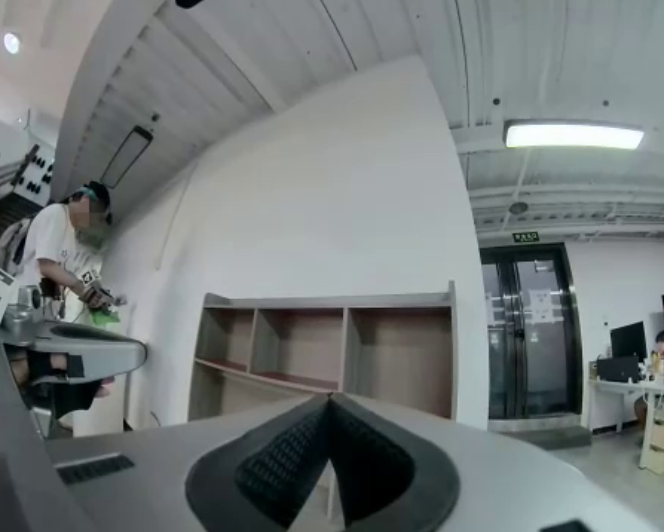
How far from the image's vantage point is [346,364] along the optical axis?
0.52 meters

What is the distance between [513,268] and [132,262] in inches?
189.43

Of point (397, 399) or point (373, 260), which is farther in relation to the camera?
point (373, 260)

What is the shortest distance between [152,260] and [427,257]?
2011 millimetres

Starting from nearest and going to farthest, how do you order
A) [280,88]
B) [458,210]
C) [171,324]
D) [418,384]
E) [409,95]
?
[418,384] < [458,210] < [409,95] < [171,324] < [280,88]

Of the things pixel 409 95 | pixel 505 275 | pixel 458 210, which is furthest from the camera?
pixel 505 275

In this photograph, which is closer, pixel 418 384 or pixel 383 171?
pixel 418 384

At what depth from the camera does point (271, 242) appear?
0.97m

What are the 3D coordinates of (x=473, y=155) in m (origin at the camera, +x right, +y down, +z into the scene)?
(1.337, -1.073, 1.827)

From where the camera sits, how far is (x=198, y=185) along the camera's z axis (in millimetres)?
1627

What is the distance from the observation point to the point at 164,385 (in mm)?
993

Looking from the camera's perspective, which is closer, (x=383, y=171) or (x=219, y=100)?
(x=383, y=171)

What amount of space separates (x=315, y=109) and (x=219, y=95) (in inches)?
37.42

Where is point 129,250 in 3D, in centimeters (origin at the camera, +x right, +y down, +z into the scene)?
(-230.1, -21.1, 204.9)

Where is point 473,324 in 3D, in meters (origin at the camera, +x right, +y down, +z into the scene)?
(0.380, 0.154, 0.530)

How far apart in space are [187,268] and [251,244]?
557 millimetres

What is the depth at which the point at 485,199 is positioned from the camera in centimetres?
214.3

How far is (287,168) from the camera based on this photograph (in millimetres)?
1127

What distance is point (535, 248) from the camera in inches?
106.64

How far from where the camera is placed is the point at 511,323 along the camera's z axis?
2569mm

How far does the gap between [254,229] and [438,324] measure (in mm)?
897

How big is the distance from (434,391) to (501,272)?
3255 millimetres

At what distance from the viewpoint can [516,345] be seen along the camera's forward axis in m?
2.44
